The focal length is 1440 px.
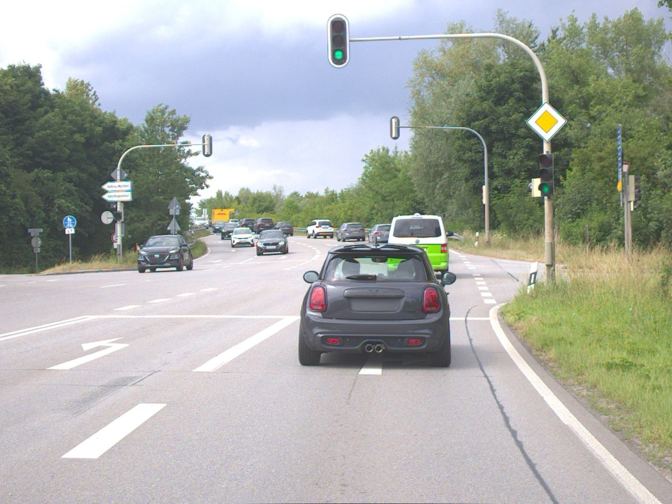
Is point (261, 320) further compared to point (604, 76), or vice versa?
point (604, 76)

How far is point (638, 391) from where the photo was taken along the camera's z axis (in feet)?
41.8

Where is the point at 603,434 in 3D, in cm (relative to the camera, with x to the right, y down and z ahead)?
(208, 141, 1114)

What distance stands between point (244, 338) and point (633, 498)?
1266 centimetres

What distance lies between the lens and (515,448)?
33.7 ft

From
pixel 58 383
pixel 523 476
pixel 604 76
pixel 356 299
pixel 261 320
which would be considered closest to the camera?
pixel 523 476

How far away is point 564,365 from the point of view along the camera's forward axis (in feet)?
55.0

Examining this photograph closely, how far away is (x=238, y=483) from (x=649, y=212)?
50360mm

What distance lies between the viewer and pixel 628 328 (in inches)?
801

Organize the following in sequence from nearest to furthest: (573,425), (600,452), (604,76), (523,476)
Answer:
(523,476) < (600,452) < (573,425) < (604,76)

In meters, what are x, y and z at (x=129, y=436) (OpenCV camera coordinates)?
(-1.54, 1.37, 10.75)

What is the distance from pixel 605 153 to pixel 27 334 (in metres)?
54.2

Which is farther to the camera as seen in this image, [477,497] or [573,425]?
[573,425]

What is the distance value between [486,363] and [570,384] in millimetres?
2352

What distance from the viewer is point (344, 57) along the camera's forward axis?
29.4m

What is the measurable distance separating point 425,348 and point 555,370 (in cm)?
178

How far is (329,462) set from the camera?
383 inches

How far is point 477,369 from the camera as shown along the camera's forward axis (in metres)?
16.3

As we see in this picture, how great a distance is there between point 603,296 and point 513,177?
176ft

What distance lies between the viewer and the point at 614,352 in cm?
1685

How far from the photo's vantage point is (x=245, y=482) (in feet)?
29.2

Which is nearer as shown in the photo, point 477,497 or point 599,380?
point 477,497

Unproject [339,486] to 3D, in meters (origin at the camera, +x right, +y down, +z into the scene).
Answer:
(0.03, 1.41, 8.74)
